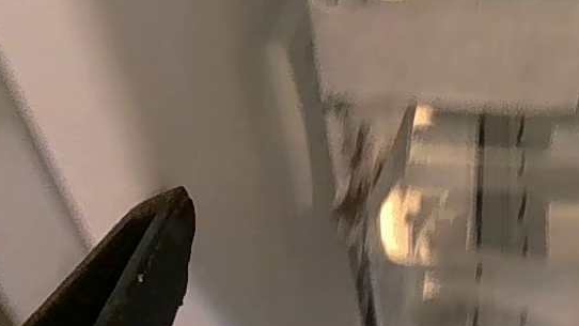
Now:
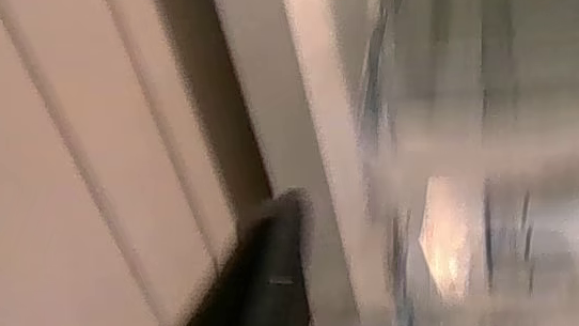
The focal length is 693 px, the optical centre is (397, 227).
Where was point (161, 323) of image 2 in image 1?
out of view
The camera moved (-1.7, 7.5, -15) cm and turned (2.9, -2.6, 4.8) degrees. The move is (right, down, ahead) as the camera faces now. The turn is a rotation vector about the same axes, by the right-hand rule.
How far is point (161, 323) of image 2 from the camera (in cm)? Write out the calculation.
Match in image 1: out of view, so can't triangulate
Depth by eye ≈ 41.3 cm
